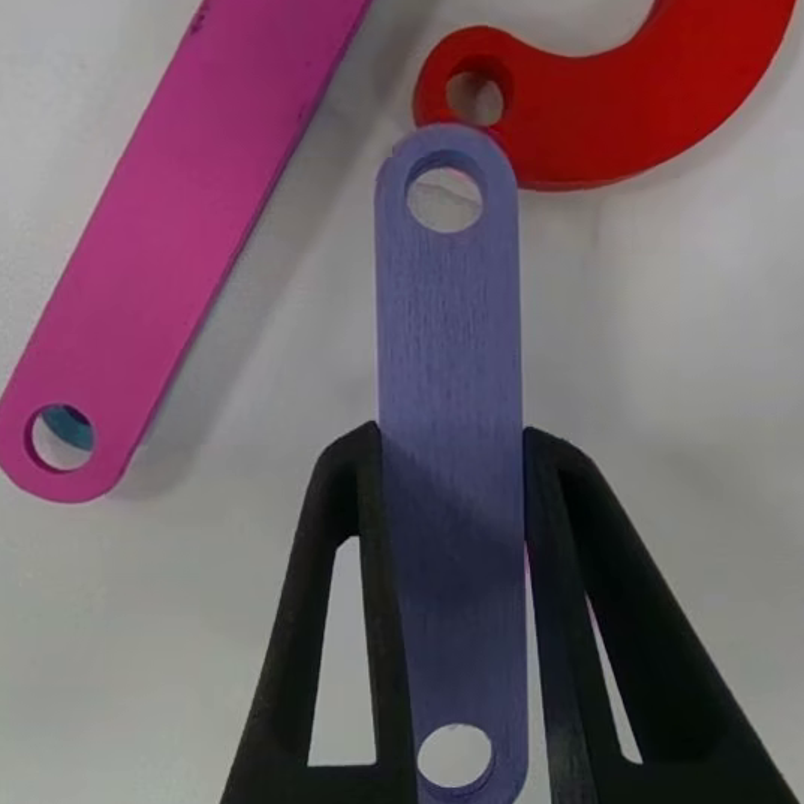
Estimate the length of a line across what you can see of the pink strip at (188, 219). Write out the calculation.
True size ≈ 2.0 cm
Opposite edges: (111, 179), (241, 246)
Size in the image = √((241 − 111)² + (246 − 179)²) = 146 px
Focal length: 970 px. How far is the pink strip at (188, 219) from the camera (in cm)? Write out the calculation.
Depth = focal length × true size / size in the image = 970 × 2.0 / 146 = 13.3 cm
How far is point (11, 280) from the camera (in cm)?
14.3
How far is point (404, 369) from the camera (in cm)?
11.8
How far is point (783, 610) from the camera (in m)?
0.160
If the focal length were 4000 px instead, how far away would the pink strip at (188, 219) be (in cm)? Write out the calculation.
Depth = focal length × true size / size in the image = 4000 × 2.0 / 146 = 54.8 cm
